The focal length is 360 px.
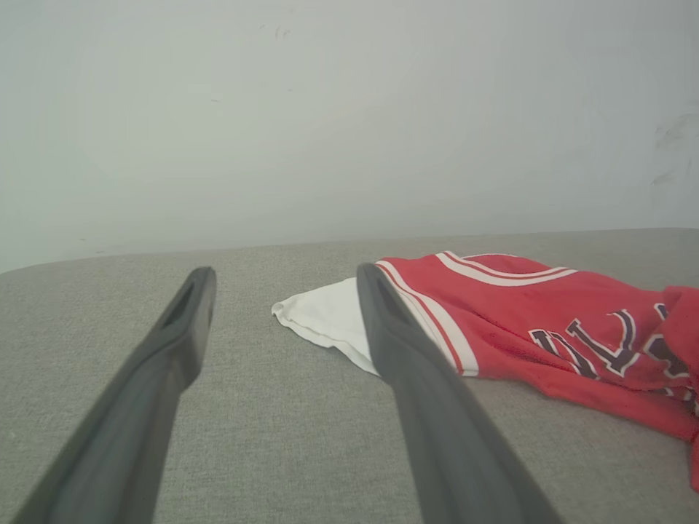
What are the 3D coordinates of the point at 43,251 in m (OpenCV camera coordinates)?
(-0.561, -0.018, 0.575)

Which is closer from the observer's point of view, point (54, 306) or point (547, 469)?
point (547, 469)

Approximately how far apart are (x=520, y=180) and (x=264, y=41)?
1.678ft

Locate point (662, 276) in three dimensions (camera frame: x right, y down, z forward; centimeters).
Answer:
(34.3, 1.6, 42.3)

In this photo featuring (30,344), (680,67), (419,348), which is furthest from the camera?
(680,67)

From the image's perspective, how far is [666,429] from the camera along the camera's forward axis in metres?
0.243

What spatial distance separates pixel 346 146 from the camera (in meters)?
0.595

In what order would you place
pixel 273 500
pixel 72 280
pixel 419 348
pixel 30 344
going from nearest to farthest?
pixel 419 348 < pixel 273 500 < pixel 30 344 < pixel 72 280

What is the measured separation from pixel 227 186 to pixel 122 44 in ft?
0.834

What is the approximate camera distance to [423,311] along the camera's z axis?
0.308 meters

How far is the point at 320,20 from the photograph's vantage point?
49.9cm

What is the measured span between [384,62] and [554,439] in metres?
0.525

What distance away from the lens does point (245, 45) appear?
0.492m

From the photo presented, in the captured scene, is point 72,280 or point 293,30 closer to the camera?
point 72,280

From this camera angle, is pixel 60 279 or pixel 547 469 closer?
pixel 547 469

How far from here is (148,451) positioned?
0.189ft

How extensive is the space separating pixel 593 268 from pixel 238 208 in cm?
51.2

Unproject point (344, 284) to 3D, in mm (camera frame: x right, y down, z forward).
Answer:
(-7, 23, 358)

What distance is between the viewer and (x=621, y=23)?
0.593 metres

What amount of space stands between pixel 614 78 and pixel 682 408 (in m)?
0.608

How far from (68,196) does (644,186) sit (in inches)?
42.81

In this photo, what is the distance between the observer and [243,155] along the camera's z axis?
0.567 metres

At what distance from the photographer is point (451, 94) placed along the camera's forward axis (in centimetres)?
59.0
